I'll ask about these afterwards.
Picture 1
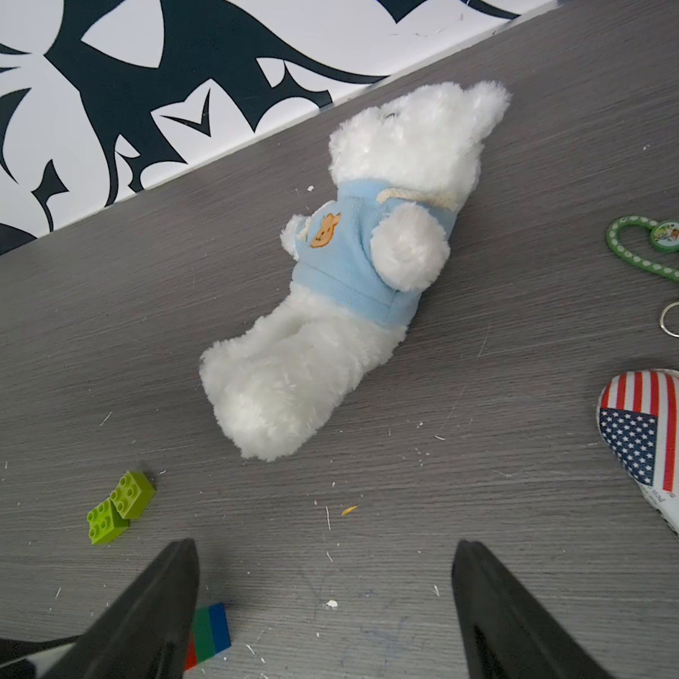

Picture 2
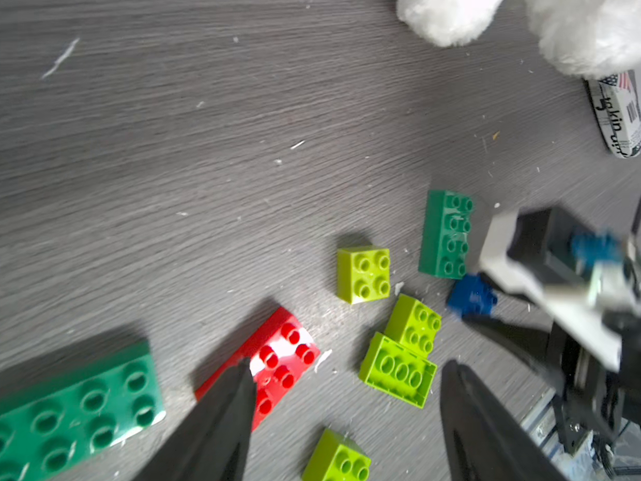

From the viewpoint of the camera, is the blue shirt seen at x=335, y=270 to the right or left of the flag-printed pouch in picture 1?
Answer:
Left
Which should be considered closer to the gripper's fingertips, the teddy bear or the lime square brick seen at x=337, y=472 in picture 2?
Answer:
The lime square brick
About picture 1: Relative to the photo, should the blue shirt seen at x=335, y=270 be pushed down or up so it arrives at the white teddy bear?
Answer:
Down
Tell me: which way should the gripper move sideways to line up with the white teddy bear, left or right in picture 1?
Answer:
Left
